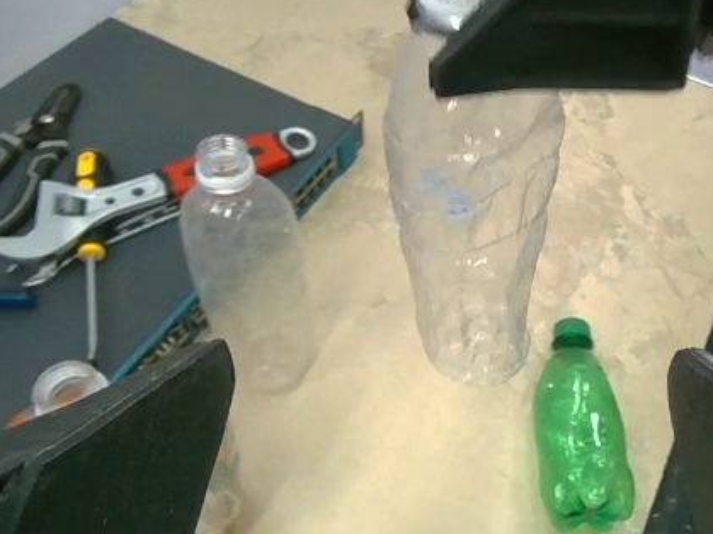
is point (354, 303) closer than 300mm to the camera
No
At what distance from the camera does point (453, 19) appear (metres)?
0.231m
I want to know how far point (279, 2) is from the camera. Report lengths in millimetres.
853mm
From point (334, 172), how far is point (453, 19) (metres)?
0.450m
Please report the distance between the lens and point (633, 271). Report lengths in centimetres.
61.6cm
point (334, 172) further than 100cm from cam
No
